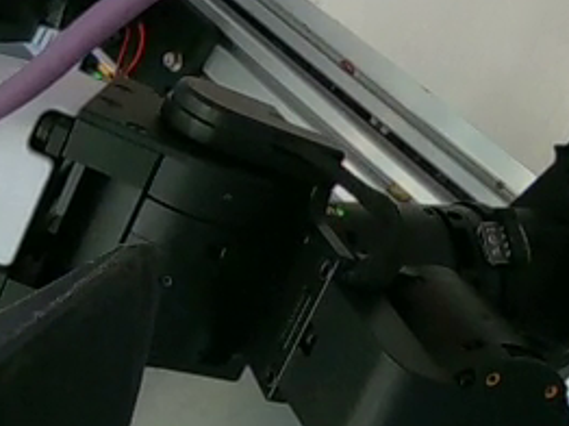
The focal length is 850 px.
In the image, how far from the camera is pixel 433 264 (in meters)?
0.28

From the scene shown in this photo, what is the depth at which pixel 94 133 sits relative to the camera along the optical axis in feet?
0.79

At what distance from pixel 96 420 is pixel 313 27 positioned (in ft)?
1.45

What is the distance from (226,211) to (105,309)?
0.12m

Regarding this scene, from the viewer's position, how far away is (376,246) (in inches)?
10.42

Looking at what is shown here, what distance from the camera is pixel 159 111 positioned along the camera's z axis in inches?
10.59

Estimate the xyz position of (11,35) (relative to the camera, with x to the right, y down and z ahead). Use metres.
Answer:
(-0.167, -0.110, 0.545)

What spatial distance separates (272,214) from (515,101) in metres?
0.23

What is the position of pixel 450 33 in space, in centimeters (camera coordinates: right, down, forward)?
(9.4, -10.2, 47.1)

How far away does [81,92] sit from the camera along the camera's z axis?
25.8 cm

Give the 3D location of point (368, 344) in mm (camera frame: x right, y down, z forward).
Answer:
(22, 34, 225)

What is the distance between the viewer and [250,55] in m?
0.57

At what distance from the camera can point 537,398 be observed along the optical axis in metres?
0.23

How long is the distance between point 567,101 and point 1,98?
29.6cm

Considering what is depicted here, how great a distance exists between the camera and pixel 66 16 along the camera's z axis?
0.58 metres

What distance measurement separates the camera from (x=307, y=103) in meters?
0.54

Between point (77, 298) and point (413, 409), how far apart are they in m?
0.12

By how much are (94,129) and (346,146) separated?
0.946 feet
